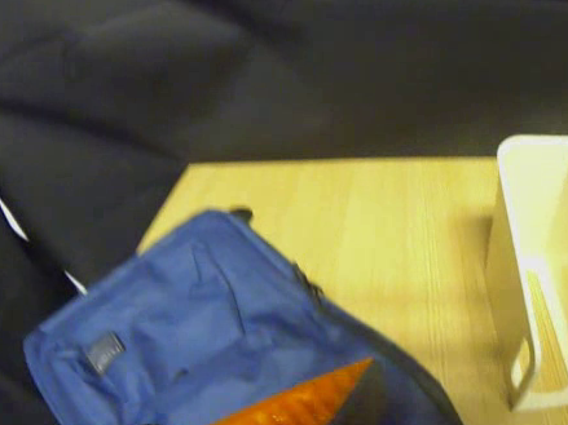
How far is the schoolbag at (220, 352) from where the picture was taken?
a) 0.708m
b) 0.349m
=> b
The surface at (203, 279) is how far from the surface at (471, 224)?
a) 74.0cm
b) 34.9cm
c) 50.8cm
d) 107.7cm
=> b
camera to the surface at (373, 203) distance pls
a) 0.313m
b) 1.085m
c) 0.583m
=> c
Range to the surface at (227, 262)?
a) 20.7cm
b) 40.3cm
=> b
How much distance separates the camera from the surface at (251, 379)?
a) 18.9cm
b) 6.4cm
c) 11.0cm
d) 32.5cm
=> d
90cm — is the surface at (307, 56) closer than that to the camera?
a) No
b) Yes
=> b
